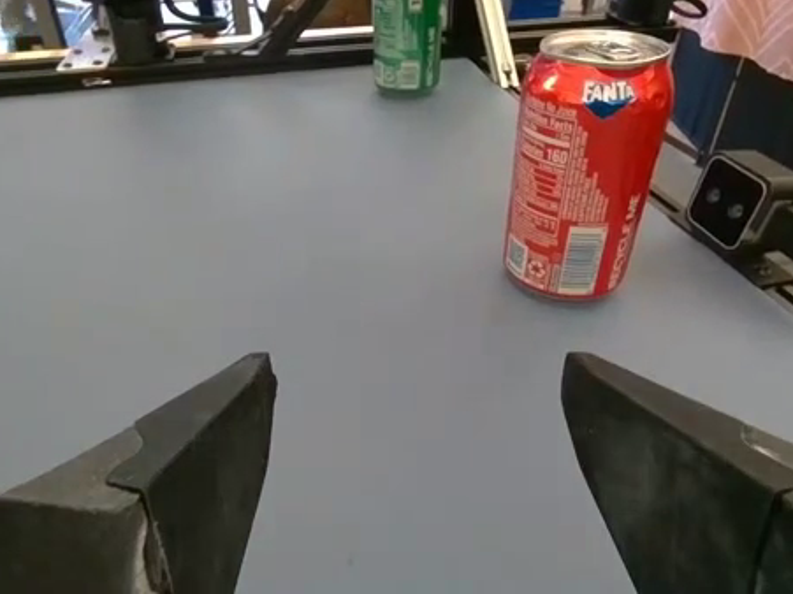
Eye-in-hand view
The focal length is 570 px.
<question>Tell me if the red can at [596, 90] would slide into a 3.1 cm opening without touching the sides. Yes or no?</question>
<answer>no</answer>
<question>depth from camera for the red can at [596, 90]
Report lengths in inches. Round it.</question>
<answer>9 in from the camera.</answer>
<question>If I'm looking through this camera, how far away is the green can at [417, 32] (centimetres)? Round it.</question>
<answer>That's 52 cm.</answer>
